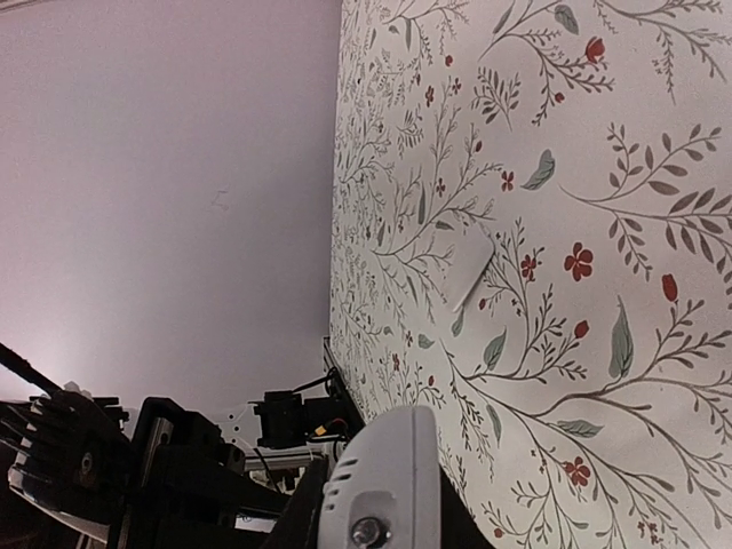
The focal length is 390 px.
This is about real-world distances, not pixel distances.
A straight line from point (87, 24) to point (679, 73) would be 89 cm long.
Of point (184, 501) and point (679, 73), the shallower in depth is point (679, 73).
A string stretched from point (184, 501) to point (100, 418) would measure 7 cm.
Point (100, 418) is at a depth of 10 cm.
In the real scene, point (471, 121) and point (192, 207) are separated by 58 cm, point to point.
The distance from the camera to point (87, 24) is 52 cm.
